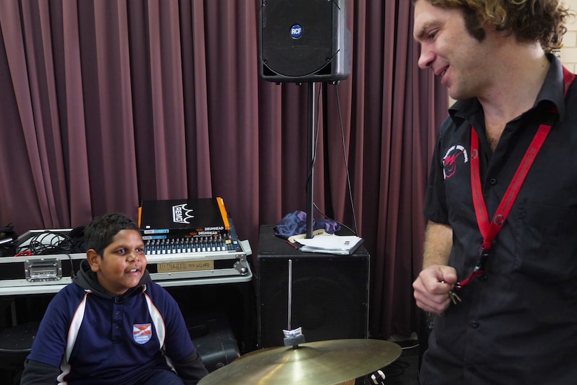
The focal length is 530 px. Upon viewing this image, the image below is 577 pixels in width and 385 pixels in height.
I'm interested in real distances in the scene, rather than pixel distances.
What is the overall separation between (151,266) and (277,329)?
569 mm

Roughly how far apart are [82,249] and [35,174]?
20.6 inches

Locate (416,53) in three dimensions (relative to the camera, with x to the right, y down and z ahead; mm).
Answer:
(635, -690, 2616)

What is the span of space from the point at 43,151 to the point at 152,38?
724mm

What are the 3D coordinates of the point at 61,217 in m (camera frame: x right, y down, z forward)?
(-1.08, 0.12, 2.49)

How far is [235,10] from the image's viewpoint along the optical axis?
2469mm

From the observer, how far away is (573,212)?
0.93 meters

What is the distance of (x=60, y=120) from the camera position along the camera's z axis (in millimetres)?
2454

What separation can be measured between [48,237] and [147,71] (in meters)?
0.88

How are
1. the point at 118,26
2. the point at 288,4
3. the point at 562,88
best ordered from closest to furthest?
the point at 562,88, the point at 288,4, the point at 118,26

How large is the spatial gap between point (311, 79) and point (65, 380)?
4.54ft

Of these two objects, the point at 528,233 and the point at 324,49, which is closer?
the point at 528,233

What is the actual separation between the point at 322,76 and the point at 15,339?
5.11ft

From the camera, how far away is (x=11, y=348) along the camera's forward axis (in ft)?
6.42

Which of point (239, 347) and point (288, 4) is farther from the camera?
point (239, 347)

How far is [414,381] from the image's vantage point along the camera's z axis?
2503 millimetres

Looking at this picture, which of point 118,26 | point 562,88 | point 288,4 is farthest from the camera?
point 118,26

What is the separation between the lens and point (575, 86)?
3.17 ft

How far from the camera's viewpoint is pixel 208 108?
2.55 meters

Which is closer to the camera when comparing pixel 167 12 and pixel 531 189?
pixel 531 189

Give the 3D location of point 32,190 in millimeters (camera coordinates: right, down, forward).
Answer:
(-1198, -10, 2450)

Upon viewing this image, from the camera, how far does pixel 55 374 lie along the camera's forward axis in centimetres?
163

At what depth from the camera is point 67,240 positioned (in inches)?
86.2
